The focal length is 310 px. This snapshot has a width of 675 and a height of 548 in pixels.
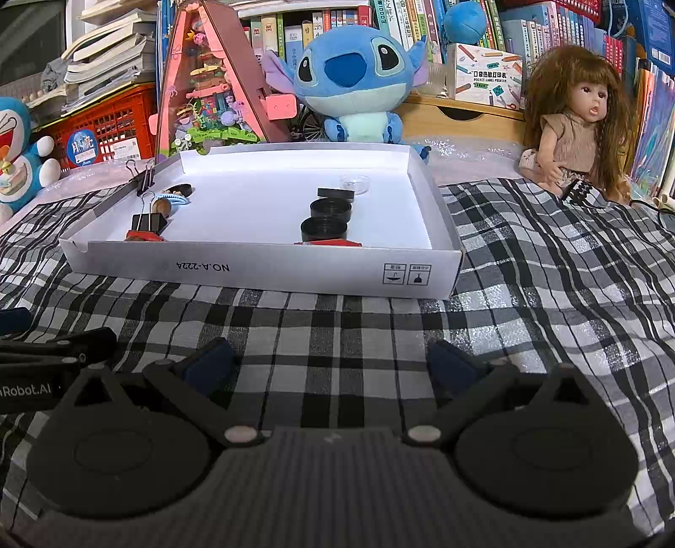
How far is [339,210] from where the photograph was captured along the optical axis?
0.249 metres

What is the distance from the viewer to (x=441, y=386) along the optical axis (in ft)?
0.439

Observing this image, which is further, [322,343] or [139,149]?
[139,149]

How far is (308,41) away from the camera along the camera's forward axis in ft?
1.327

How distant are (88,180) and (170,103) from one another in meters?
0.220

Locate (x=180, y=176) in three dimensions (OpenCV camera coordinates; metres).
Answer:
(-0.192, -0.116, 0.351)

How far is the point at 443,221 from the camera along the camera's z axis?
0.200 metres

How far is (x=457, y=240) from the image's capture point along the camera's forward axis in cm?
17.2

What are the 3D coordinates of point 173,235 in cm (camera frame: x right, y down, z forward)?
(-13.5, -2.8, 24.1)

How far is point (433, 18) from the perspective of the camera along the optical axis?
37.4 cm

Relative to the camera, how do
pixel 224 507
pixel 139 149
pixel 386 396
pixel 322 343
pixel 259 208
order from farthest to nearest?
pixel 139 149 → pixel 259 208 → pixel 322 343 → pixel 386 396 → pixel 224 507

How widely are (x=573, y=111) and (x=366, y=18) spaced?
31.8 centimetres

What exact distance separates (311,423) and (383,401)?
1.30 inches

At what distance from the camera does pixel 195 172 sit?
1.170 ft

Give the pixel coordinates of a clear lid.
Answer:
(355,182)

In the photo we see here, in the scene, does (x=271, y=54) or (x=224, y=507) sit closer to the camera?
(x=224, y=507)

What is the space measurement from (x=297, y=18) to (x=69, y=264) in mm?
466

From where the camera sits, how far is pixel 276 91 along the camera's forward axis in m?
0.369
